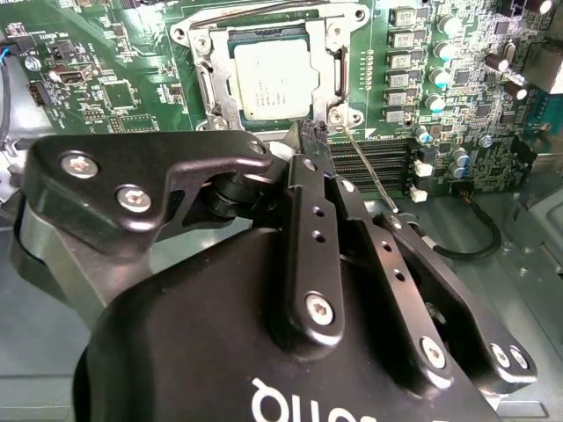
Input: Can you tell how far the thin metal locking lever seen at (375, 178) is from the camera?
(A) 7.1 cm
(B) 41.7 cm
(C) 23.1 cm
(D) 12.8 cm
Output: (C) 23.1 cm
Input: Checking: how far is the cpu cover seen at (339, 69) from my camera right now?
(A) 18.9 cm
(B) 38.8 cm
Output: (A) 18.9 cm
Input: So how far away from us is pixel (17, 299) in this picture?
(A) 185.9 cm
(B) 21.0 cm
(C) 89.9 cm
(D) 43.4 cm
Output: (B) 21.0 cm
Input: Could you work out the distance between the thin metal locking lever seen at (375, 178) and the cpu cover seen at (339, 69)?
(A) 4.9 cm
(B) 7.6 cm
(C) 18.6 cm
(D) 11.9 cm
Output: (B) 7.6 cm
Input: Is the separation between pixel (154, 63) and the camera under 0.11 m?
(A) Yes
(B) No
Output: (B) No
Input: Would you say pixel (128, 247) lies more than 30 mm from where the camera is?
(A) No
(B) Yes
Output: (B) Yes
